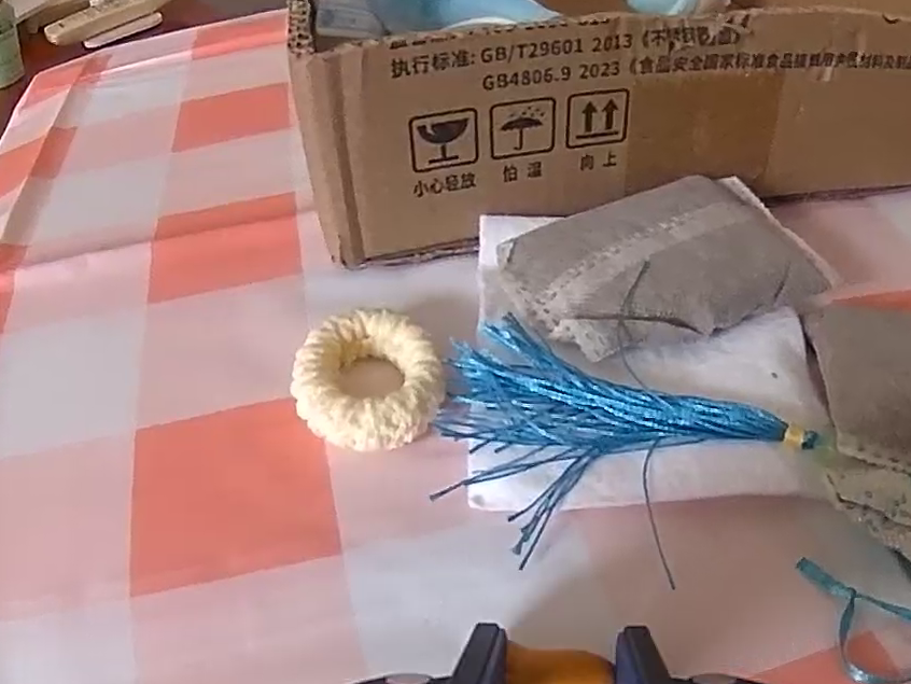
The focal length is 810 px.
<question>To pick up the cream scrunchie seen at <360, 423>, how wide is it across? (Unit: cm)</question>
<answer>4.1 centimetres</answer>
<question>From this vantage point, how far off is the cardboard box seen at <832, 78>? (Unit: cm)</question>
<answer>25.0 centimetres</answer>
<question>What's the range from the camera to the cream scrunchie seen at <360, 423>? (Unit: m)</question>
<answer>0.199 metres</answer>
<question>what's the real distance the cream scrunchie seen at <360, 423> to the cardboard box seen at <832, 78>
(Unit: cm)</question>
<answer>19.9 centimetres</answer>
